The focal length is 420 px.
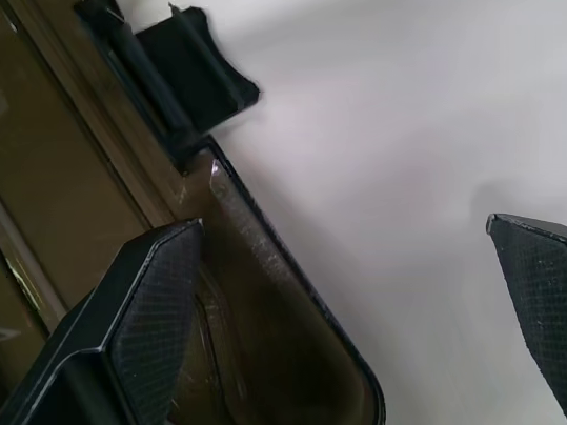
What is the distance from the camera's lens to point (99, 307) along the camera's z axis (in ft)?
0.207

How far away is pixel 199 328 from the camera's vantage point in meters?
0.099

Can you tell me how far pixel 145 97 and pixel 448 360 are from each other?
0.329 ft

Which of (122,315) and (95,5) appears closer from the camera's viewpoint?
(122,315)

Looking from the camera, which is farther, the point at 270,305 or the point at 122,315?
the point at 270,305

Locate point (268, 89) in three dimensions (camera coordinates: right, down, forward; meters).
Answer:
(-0.004, -0.035, 0.117)

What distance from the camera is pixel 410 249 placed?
107mm

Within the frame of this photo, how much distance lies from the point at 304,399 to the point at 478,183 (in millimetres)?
73

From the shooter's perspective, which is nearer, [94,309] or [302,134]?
[94,309]

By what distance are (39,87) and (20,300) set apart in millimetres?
55

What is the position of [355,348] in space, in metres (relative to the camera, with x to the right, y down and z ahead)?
(0.017, 0.032, 0.098)

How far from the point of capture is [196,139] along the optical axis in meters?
0.108

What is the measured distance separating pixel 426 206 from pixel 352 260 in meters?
0.026

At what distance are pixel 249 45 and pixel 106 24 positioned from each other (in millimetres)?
39

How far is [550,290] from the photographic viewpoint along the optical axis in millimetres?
76

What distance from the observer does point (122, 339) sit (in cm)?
6.1

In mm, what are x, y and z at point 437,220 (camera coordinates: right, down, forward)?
(41, 2, 110)

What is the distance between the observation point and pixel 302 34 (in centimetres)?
12.2

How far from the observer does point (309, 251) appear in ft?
0.349

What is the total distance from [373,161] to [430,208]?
2.0 cm

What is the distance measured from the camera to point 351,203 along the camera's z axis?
0.112 metres
